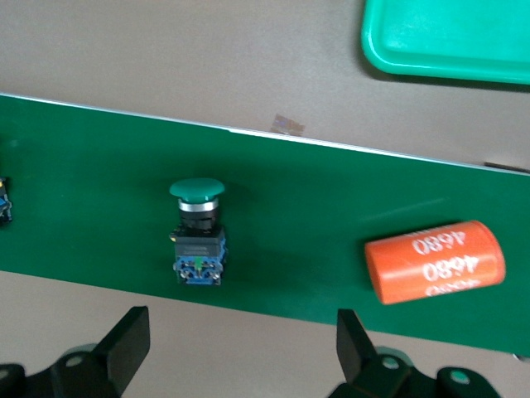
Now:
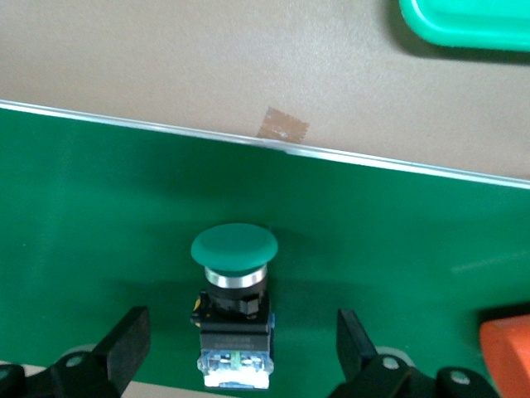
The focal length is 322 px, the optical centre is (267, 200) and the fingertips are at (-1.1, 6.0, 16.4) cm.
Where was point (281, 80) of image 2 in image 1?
[285, 95]
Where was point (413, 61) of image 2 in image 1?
[376, 83]
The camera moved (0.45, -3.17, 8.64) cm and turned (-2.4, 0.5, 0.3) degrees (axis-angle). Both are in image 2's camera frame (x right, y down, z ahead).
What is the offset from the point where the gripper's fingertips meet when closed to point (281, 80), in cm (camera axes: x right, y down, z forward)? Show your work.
Match in image 1: (285, 95)
Lens distortion: small
Corrected for the turn = (285, 95) rotated by (2.4, -0.5, -0.3) degrees = (282, 80)
Parallax in x = 282 - 281 = 1 px, too small to triangulate
Depth ~ 20.4 cm
Right of the camera = (x - centre x) * depth / focal length = (281 - 267) * 20.4 / 322 = 0.9 cm
Down from the camera = (y - centre y) * depth / focal length = (80 - 200) * 20.4 / 322 = -7.6 cm
From the fingertips = (right, down, depth) - fingertips = (0.9, -7.6, 20.4) - (-1.1, 6.0, 16.4) = (2.0, -13.6, 4.0) cm
Between the fingers? no
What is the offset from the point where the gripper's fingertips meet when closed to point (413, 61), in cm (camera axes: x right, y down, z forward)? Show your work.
Match in image 1: (376, 83)
Lens distortion: small
Corrected for the turn = (376, 83) rotated by (2.4, -0.5, -0.3) degrees = (374, 67)
Parallax in x = 374 - 413 = -39 px
Pixels from centre = 374 - 267 = 107 px
Depth = (focal length * move right - pixels from centre * move ahead) / parallax = (322 * 0.45 - 107 * 8.64) / (-39) = (144.9 - 924.48) / (-39) = -779.58 / (-39) = 20.0 cm
Right of the camera = (x - centre x) * depth / focal length = (413 - 267) * 20.0 / 322 = 9.1 cm
Down from the camera = (y - centre y) * depth / focal length = (61 - 200) * 20.0 / 322 = -8.6 cm
From the fingertips = (right, down, depth) - fingertips = (9.1, -8.6, 20.0) - (-1.1, 6.0, 16.4) = (10.2, -14.6, 3.6) cm
Between the fingers? no
